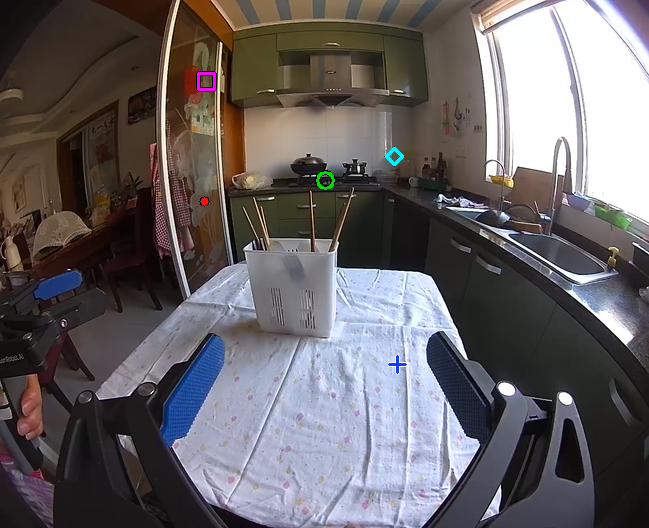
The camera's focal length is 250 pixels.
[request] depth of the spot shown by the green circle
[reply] About 6.8 feet.
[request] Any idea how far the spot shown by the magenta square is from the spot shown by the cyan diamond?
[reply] Close to 6.3 feet.
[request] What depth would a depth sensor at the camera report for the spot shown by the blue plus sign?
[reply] Looks like 1.2 feet.
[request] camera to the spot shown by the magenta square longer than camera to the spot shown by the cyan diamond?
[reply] No.
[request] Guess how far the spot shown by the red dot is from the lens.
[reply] About 5.1 feet.
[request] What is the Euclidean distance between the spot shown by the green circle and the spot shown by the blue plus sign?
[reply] approx 6.4 feet
